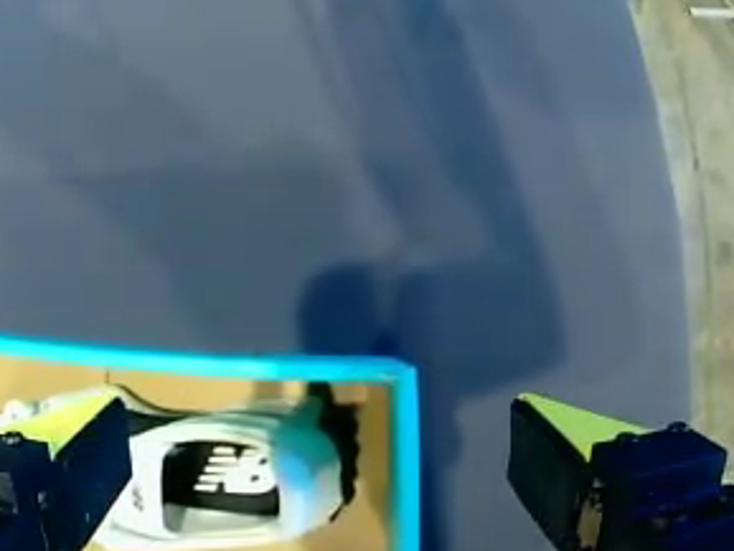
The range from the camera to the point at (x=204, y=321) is 38.4 cm.
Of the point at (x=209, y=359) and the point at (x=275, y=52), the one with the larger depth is the point at (x=275, y=52).
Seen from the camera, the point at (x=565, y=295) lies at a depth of 38.2 cm.
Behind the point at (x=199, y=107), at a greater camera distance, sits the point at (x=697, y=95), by 81.8 cm.
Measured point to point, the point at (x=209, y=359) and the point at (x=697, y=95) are 149.2 cm apart.
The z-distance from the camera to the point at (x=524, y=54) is 41.0 cm.
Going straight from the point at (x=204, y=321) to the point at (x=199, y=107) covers 17.4 cm.
